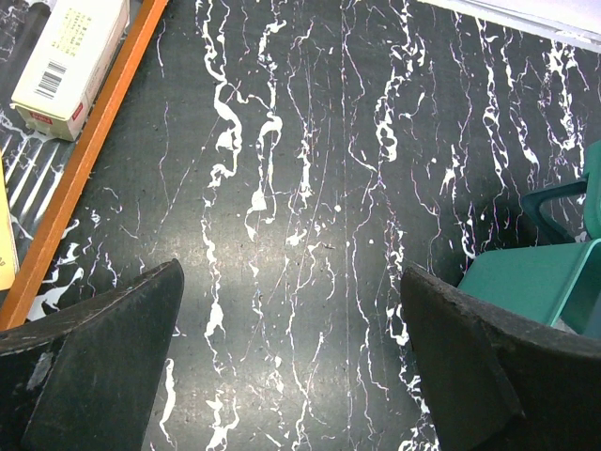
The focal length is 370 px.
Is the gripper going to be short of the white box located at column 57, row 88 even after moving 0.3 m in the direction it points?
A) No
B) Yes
A)
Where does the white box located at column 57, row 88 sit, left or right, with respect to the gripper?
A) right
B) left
B)
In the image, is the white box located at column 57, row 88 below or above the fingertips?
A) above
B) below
A)
